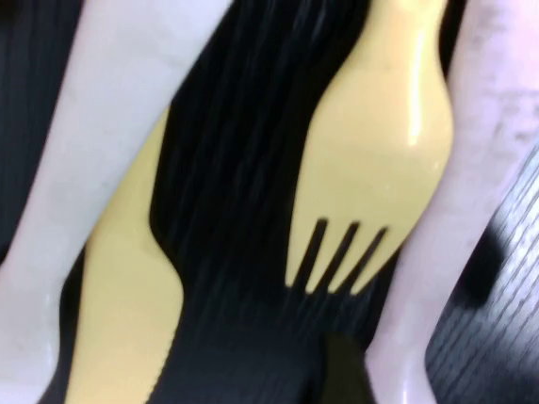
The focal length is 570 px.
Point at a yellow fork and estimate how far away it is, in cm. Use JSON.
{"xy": [381, 136], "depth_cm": 10.1}
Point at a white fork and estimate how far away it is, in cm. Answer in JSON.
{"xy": [136, 49], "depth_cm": 8.5}
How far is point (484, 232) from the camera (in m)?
0.12
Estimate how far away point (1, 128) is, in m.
0.11
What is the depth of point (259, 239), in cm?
11.6
